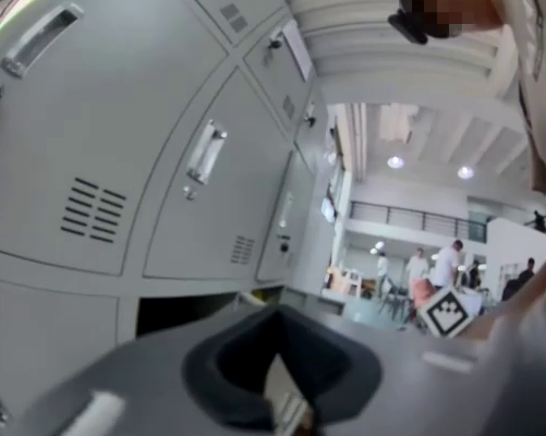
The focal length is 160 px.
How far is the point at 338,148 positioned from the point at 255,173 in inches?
213.11

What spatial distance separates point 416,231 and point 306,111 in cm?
668.5

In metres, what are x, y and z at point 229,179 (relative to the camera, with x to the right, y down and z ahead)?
(-0.085, -0.076, 0.312)

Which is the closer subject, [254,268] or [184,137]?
[184,137]

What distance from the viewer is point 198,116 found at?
0.754ft

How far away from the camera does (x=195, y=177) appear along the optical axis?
0.248m

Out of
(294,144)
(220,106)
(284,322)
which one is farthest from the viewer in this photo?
(294,144)

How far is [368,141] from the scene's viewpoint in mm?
4707

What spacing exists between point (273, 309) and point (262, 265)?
34.8 centimetres

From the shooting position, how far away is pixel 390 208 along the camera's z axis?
545.9 centimetres

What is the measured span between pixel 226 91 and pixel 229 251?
31.9cm

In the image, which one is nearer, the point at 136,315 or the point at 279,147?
the point at 136,315

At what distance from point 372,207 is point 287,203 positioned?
6.589 metres

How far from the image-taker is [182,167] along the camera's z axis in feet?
0.741

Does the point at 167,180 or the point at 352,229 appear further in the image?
the point at 352,229

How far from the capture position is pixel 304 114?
1.813 ft

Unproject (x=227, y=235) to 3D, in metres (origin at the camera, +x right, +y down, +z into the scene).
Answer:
(-0.094, 0.036, 0.328)

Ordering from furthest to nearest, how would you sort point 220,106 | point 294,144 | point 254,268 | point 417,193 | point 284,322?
point 417,193, point 294,144, point 254,268, point 220,106, point 284,322

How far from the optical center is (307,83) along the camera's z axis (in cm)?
54.6

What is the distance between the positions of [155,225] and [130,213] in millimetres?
39

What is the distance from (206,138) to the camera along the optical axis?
9.90 inches

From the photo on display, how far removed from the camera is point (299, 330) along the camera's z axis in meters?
0.078

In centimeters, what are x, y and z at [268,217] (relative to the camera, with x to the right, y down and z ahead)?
(-1.2, -0.2, 45.4)
